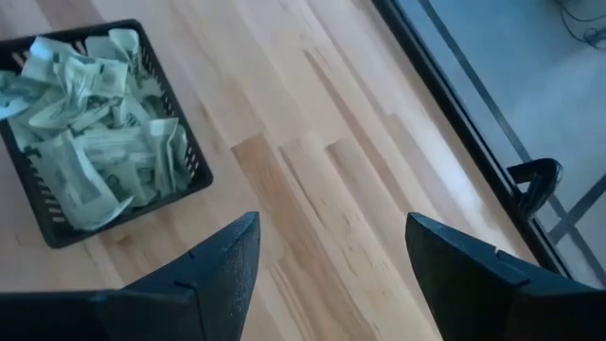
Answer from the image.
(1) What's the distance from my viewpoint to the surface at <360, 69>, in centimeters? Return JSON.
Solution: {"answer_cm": 38.6}
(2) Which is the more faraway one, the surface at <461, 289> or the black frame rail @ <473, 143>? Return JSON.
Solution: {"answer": "black frame rail @ <473, 143>"}
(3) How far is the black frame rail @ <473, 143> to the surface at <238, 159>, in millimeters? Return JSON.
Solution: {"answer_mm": 305}
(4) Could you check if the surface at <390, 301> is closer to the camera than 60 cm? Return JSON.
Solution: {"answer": true}
